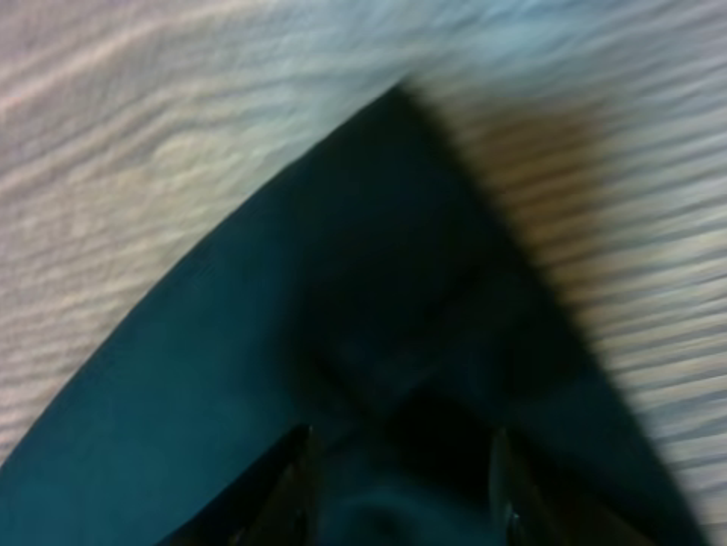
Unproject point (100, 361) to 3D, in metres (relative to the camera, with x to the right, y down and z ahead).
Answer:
(-0.065, 0.022, 0.127)

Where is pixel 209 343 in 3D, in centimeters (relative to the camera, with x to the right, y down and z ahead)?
(-3.5, 1.6, 11.7)

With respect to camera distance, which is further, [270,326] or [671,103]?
[270,326]

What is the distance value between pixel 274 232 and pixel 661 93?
0.080 m

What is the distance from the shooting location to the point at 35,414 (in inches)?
5.44

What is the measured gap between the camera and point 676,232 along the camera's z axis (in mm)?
92

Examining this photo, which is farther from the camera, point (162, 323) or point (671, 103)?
point (162, 323)

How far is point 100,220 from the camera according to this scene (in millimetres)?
118

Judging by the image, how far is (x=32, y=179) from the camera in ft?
0.391

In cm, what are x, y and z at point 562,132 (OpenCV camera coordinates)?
(3.8, -2.7, 9.2)

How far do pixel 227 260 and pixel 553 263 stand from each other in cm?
7.0

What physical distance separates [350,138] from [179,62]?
0.129ft

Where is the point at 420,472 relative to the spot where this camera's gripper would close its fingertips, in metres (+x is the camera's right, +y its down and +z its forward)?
(0.005, 0.011, 0.018)

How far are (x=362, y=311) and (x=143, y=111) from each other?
0.064m

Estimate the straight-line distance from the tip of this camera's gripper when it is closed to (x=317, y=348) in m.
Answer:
0.030

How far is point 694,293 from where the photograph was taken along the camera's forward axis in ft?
0.308

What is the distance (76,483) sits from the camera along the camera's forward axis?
140mm

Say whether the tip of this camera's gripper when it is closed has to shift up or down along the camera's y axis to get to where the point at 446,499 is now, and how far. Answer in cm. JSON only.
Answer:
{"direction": "down", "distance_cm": 1.8}

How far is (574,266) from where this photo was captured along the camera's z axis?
0.320 feet

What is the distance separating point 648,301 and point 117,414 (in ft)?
0.423

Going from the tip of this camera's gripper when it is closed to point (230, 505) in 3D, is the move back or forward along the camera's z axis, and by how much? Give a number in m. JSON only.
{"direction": "back", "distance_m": 0.031}

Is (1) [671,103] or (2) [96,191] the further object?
(2) [96,191]

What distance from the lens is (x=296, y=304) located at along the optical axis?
4.29 inches

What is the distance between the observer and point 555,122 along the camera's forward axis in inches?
3.60

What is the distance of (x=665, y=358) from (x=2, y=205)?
0.155m
